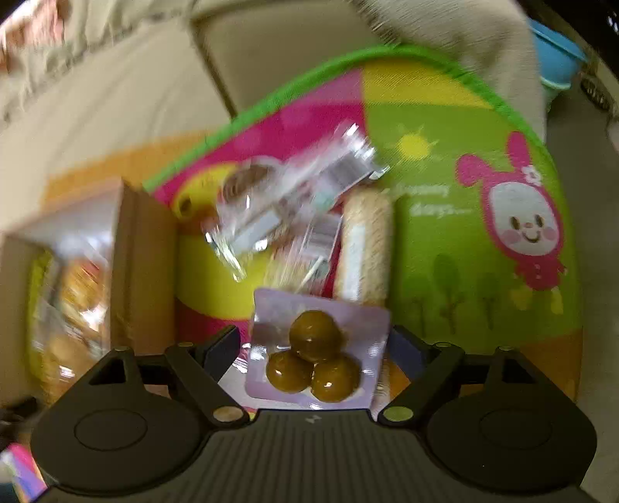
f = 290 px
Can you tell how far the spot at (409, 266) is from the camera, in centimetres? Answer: 15.8 cm
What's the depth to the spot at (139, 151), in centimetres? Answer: 18.6 cm
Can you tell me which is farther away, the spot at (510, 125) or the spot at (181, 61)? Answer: The spot at (181, 61)
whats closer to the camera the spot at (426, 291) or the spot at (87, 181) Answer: The spot at (426, 291)
